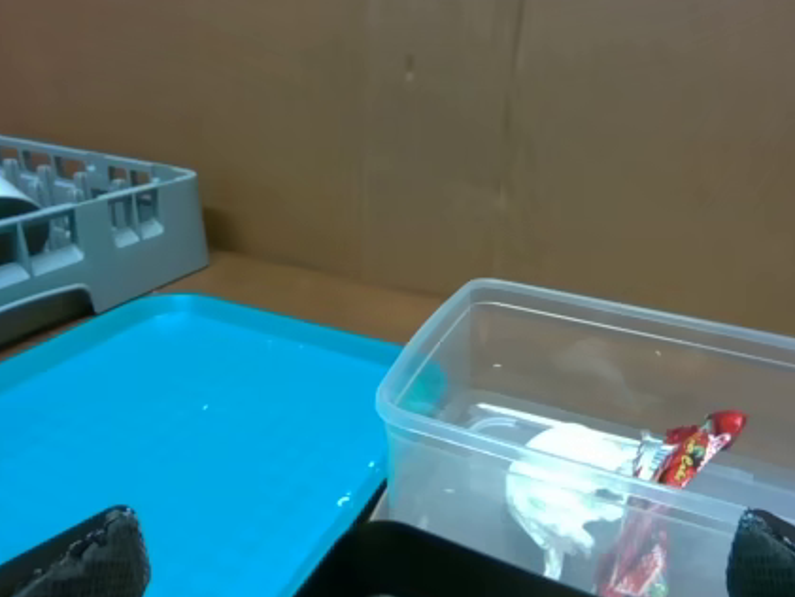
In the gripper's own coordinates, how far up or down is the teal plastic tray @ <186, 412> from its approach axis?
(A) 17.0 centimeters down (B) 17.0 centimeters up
(A)
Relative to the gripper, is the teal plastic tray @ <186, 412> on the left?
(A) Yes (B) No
(A)
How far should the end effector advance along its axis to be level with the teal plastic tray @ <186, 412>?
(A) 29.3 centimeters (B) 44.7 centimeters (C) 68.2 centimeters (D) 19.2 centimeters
(A)
